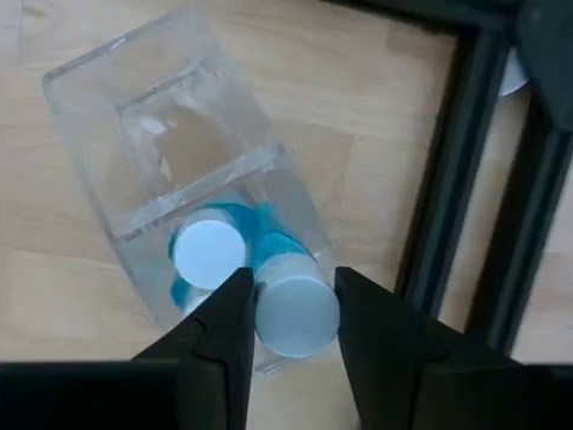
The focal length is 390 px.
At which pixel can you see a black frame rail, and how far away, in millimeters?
(456, 173), 218 millimeters

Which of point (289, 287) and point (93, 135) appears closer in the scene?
point (289, 287)

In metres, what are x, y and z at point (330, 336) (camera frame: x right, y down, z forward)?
(0.010, 0.030, 0.095)

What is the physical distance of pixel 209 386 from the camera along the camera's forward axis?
0.050m

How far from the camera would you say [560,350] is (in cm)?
27.2

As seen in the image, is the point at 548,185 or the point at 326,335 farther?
the point at 548,185

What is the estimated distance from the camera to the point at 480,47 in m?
0.205

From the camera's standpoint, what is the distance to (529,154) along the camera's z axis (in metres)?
0.231

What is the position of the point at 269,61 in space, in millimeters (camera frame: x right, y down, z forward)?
(-9, -80, 199)

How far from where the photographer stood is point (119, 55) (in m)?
0.184

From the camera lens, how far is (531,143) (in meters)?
0.230

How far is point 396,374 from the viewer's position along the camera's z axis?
0.218 ft

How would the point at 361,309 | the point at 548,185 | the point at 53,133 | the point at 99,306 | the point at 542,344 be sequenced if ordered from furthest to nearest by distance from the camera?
the point at 542,344 > the point at 548,185 > the point at 99,306 > the point at 53,133 > the point at 361,309

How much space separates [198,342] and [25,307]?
0.188 m

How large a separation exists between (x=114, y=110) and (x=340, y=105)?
0.119 meters

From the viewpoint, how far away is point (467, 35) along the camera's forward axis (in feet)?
0.692

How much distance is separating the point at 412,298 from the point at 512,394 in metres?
0.192

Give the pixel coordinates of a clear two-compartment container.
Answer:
(171,133)

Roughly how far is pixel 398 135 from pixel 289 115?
0.208 ft
